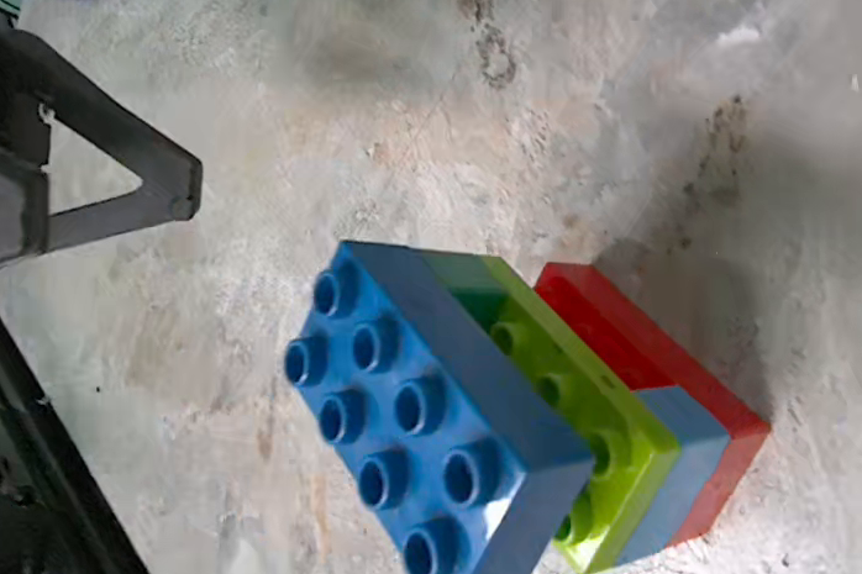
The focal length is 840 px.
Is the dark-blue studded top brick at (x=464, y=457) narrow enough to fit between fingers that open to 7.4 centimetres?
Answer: yes
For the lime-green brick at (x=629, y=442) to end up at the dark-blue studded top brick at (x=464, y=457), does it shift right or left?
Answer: left
